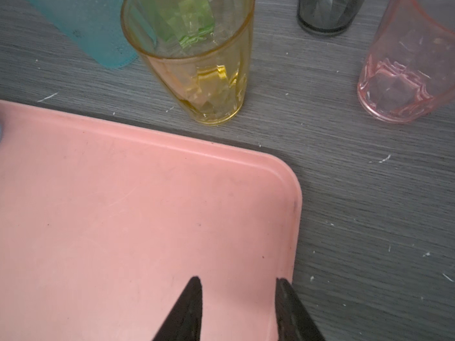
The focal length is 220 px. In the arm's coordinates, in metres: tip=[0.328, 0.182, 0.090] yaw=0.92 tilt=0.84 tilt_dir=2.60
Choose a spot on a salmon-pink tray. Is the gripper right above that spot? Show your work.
Salmon-pink tray: pixel (101, 210)
Where the gripper would land: (251, 273)
Gap right in the image ~ -0.129 m
Gap up in the image ~ 0.047 m
Image right, in the arm's axes = (cos(yaw), sin(yaw)) = (cos(0.92), sin(0.92)) = (0.606, 0.796)
Image up, in the arm's axes = (-sin(yaw), cos(yaw)) = (-0.796, 0.606)
Move = gap right * image right + gap up * image up = -0.129 * (0.606, 0.796) + 0.047 * (-0.796, 0.606) = (-0.116, -0.074) m
Goal = tip + move = (0.328, 0.182) + (-0.116, -0.074) = (0.212, 0.108) m
Length of the move = sqrt((-0.116)**2 + (-0.074)**2) = 0.138 m
Lined up (within 0.02 m)? 0.138 >= 0.02, so no
